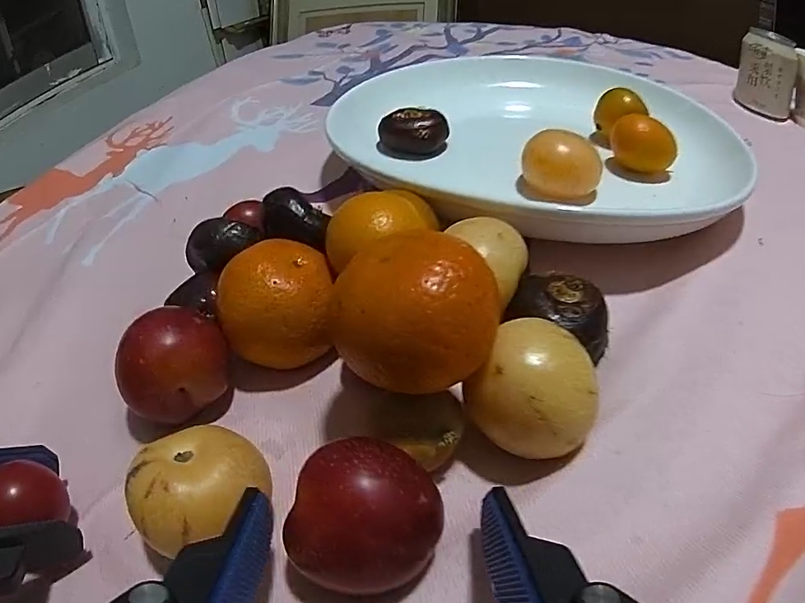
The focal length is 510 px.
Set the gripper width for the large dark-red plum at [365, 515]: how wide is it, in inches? About 1.4 inches.
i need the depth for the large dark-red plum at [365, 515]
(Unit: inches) About 4.3 inches.
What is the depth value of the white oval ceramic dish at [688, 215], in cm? About 17.1 centimeters.
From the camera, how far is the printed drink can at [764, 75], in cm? About 32.5 centimeters.
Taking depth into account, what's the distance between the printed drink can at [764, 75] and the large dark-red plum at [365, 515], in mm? About 547 millimeters.
